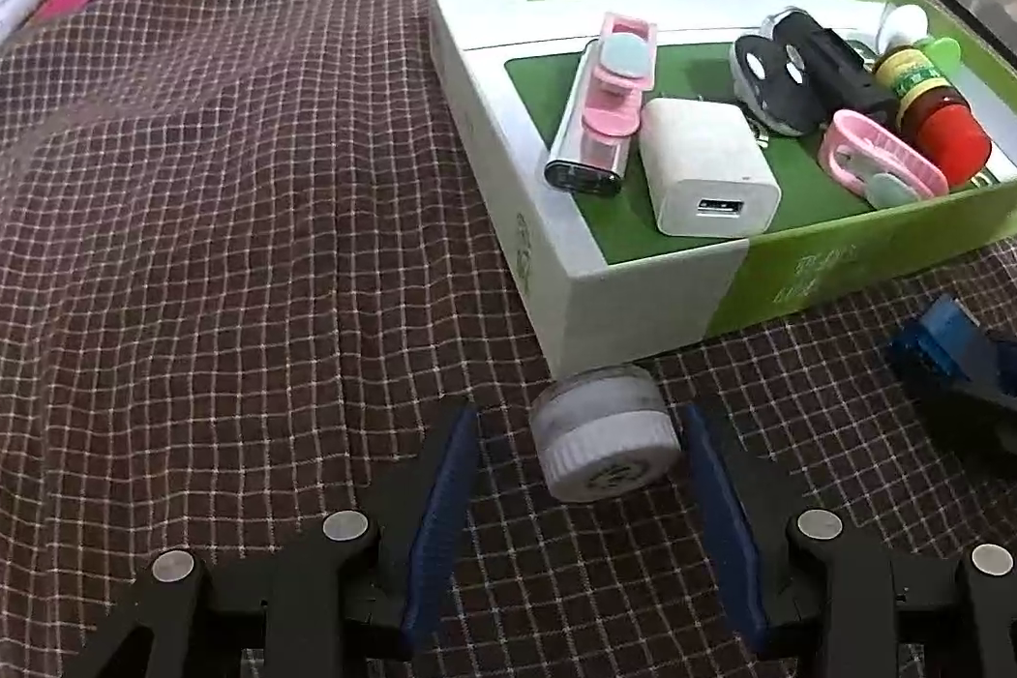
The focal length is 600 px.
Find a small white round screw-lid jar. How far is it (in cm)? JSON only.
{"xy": [605, 439], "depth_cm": 10.3}
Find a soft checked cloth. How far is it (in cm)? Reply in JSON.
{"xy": [143, 229], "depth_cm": 14.4}
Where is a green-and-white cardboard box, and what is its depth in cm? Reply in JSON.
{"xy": [646, 302], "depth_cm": 11.6}
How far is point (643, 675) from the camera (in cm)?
9.3
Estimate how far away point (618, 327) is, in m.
0.12
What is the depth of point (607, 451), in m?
0.10
